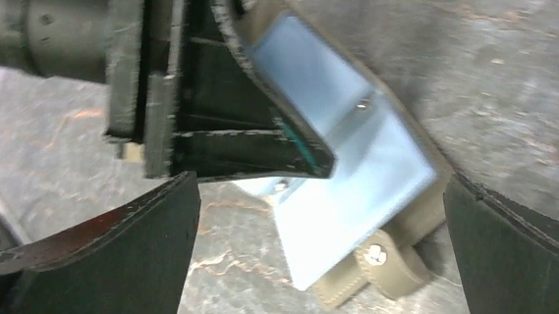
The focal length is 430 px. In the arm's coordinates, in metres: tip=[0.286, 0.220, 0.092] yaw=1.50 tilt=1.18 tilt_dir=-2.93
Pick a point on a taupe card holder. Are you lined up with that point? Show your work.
Taupe card holder: pixel (353, 218)
Where the gripper would land if it went straight down: (391, 189)
Gap right in the picture ~ -0.021 m
Gap up in the picture ~ -0.013 m
Picture right, in the arm's axes = (cos(yaw), sin(yaw)) = (cos(1.50), sin(1.50)) = (0.071, 0.997)
Picture up, in the arm's axes = (-sin(yaw), cos(yaw)) = (-0.997, 0.071)
Move = gap right * picture right + gap up * picture up = -0.021 * (0.071, 0.997) + (-0.013) * (-0.997, 0.071) = (0.011, -0.022) m
New position = tip + move = (0.286, 0.220) + (0.011, -0.022) = (0.297, 0.198) m
Length of the move = sqrt(0.011**2 + (-0.022)**2) = 0.025 m
Lined up (within 0.02 m)? 0.025 >= 0.02, so no
